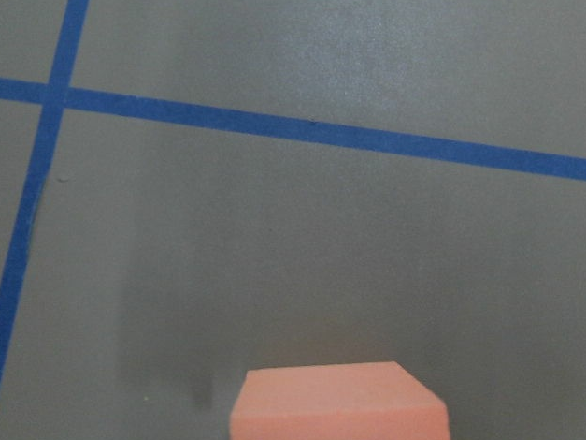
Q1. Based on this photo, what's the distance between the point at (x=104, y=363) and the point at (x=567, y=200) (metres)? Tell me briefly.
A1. The distance of the point at (x=104, y=363) from the point at (x=567, y=200) is about 0.215m.

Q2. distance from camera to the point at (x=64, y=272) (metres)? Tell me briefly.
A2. From the viewpoint of this photo, the point at (x=64, y=272) is 0.188m away.

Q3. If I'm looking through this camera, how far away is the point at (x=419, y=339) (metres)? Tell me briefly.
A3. In this image, the depth of the point at (x=419, y=339) is roughly 0.185m.

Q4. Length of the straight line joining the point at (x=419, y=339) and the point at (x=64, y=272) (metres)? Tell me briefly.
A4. A straight line from the point at (x=419, y=339) to the point at (x=64, y=272) would be 0.156m long.

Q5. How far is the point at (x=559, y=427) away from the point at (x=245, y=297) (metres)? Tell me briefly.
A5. Measured point to point, the point at (x=559, y=427) and the point at (x=245, y=297) are 0.144m apart.

